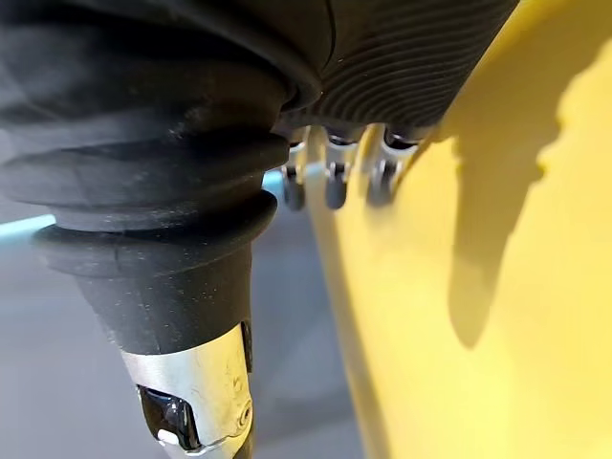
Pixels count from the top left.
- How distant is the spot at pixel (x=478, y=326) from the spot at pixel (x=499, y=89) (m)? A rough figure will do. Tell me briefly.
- About 0.11 metres.
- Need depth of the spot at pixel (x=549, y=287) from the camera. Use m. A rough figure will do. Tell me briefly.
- Looks like 0.11 metres.
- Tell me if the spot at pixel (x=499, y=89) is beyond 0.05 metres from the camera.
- yep
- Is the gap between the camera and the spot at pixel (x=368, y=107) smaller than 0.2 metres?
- yep
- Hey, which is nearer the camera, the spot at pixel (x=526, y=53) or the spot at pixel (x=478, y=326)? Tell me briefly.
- Should be the spot at pixel (x=526, y=53).
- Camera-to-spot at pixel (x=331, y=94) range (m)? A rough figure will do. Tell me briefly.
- I'd estimate 0.08 metres.
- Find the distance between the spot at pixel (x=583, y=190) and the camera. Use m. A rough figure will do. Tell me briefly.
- 0.09 metres from the camera.
